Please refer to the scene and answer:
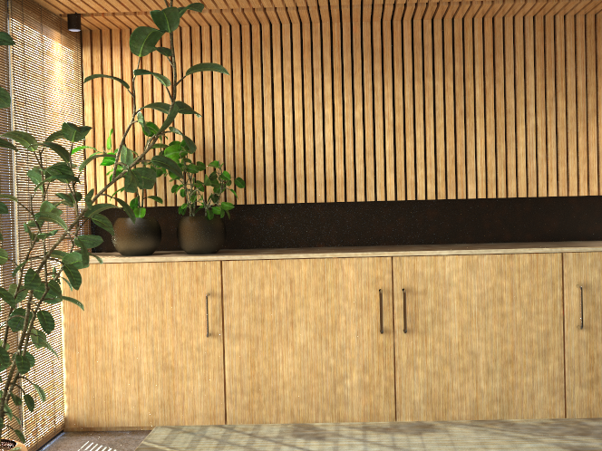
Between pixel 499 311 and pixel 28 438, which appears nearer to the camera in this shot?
pixel 28 438

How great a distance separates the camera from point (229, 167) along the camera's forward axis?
253 inches

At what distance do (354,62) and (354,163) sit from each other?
2.66 feet

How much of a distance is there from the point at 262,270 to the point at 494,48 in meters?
2.55

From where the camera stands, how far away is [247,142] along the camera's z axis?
21.1 feet

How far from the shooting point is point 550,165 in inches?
247

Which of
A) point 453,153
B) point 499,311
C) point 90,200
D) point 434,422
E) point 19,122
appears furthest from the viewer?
point 453,153

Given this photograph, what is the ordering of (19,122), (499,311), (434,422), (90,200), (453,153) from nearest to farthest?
(434,422)
(90,200)
(19,122)
(499,311)
(453,153)

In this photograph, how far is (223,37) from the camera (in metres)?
6.41

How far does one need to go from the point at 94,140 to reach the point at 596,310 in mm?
4081

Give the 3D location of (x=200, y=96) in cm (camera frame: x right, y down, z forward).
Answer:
(-80, -103, 644)

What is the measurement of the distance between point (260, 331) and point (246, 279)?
395 millimetres

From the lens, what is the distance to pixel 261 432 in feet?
8.21

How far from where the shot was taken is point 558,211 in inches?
255

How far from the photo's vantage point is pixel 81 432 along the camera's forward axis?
596 centimetres

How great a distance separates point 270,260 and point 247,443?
11.4 ft

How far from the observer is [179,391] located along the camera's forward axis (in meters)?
5.90

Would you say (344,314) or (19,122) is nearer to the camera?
(19,122)

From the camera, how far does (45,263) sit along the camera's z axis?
14.3 ft

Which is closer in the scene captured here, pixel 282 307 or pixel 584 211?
pixel 282 307

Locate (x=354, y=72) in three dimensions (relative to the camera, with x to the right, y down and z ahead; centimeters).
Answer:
(42, -121, 635)

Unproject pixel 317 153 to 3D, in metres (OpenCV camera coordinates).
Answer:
(0.13, -0.57, 6.39)

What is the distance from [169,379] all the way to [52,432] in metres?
0.87
